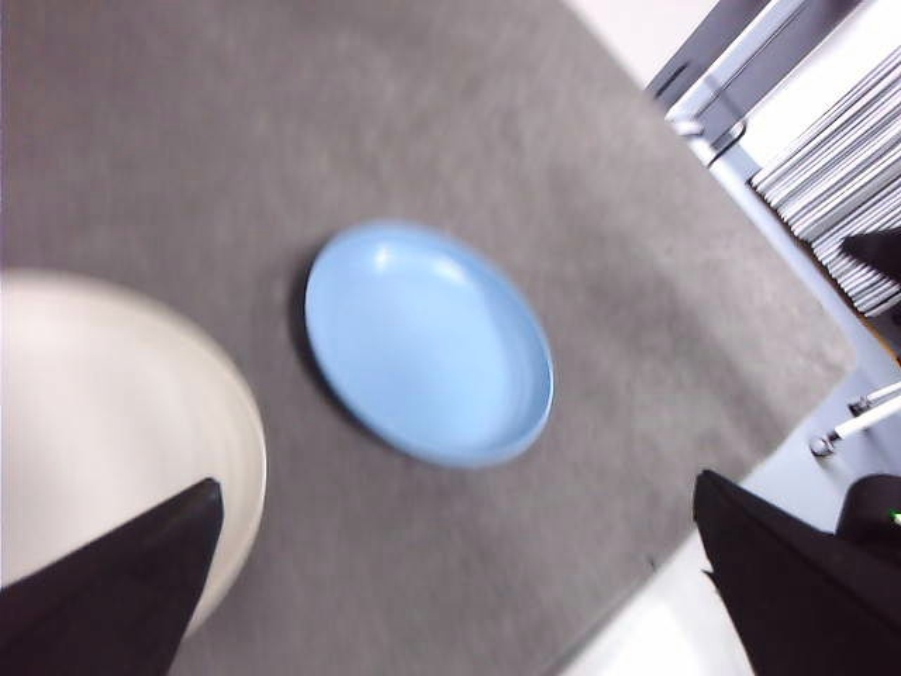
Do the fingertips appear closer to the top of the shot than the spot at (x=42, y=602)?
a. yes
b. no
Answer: a. yes
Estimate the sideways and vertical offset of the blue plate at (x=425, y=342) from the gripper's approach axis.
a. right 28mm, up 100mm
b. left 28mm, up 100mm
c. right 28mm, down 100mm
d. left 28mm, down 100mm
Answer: d. left 28mm, down 100mm
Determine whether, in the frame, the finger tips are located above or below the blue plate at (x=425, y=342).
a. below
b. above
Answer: a. below
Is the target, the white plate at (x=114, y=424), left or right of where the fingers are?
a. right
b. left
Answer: b. left
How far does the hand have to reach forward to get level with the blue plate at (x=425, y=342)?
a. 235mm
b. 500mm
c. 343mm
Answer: c. 343mm
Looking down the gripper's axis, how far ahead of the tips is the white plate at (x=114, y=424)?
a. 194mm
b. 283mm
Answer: a. 194mm
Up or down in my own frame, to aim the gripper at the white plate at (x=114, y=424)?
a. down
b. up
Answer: a. down
